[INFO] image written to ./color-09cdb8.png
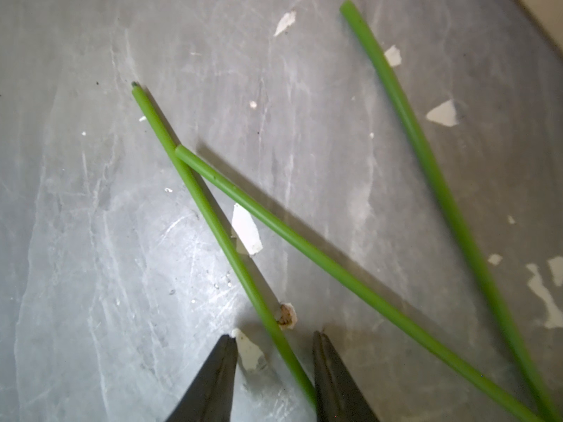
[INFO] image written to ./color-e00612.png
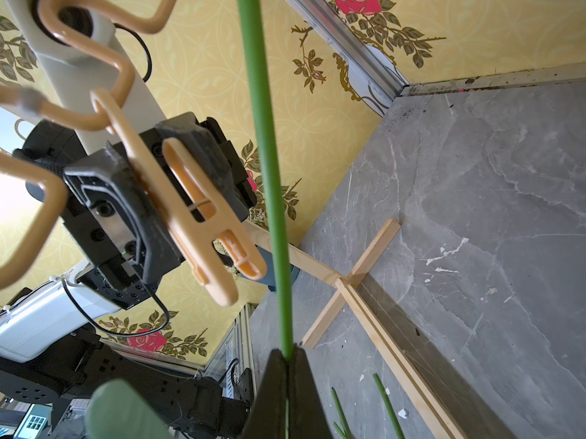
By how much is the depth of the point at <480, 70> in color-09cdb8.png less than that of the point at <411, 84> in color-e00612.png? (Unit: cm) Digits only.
50.9
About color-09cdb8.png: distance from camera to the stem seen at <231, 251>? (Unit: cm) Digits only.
9.8
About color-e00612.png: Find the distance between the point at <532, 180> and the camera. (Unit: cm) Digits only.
30.7
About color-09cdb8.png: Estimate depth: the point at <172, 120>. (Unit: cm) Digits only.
10.0
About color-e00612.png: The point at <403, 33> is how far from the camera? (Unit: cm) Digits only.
48.8
